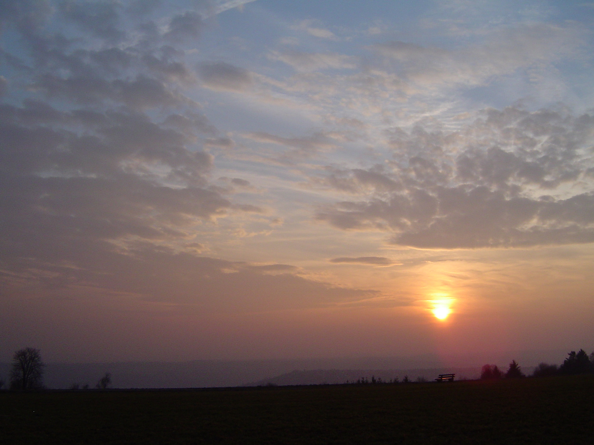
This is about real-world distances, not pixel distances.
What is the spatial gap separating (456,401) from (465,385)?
1213 centimetres

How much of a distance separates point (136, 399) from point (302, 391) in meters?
15.0

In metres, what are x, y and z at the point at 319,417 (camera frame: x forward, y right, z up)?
(24.31, 1.35, -11.48)

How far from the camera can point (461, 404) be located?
25.9 metres

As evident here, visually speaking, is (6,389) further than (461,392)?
Yes

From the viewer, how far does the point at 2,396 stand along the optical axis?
133 feet

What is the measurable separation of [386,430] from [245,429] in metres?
7.37

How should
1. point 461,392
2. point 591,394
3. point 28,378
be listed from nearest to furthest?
point 591,394 < point 461,392 < point 28,378

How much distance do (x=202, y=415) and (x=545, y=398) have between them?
2152 centimetres

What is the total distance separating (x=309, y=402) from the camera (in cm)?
3014

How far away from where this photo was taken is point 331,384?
4634cm

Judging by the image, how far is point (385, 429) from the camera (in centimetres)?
2055

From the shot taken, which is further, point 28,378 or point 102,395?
point 28,378

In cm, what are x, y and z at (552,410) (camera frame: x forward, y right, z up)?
(2195, 1359, -1002)

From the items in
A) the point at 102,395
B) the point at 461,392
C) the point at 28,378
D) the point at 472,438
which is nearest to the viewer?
the point at 472,438

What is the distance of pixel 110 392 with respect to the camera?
43250 millimetres

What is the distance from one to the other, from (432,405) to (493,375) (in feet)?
129

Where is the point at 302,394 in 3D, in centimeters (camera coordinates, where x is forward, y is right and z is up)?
(3556, 52, -1488)

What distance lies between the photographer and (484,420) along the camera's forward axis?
20953 millimetres

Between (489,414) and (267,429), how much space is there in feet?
39.3

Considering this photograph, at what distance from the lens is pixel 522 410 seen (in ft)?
74.4

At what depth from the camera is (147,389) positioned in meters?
47.8
